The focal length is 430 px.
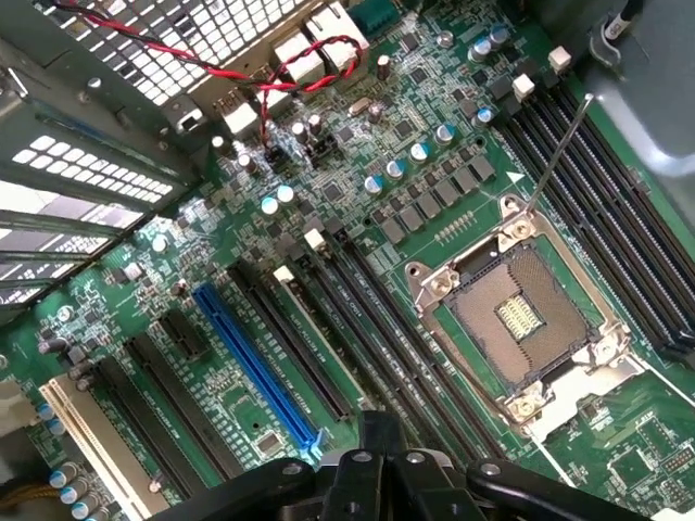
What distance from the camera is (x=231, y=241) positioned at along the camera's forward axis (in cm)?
20.9

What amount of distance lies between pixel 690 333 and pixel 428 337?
0.399 ft

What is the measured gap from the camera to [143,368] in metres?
0.20

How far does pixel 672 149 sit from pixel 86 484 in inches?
12.57

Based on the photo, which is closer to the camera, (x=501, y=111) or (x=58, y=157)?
(x=58, y=157)

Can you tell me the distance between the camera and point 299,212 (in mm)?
208

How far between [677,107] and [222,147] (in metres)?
0.20

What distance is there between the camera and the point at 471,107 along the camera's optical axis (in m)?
0.20

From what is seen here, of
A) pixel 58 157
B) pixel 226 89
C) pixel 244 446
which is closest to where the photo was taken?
pixel 58 157

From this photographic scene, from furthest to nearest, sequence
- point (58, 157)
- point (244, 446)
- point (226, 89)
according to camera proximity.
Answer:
point (244, 446) → point (226, 89) → point (58, 157)

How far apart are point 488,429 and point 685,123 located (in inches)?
6.29

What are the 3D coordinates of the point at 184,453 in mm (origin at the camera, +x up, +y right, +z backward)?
(-92, -80, -209)

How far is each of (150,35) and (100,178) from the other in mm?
51

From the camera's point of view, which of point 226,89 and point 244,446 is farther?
point 244,446

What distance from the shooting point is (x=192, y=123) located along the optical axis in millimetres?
184

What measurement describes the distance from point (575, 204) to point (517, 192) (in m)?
0.03

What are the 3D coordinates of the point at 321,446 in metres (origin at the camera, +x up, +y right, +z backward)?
(-0.084, -0.011, -0.197)

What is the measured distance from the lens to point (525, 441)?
0.20m

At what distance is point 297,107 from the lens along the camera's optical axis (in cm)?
20.8

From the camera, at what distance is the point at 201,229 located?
0.21 m

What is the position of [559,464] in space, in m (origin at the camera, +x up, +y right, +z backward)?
(-0.097, 0.104, -0.206)

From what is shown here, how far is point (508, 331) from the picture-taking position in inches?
8.07

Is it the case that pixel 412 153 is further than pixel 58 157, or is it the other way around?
pixel 412 153
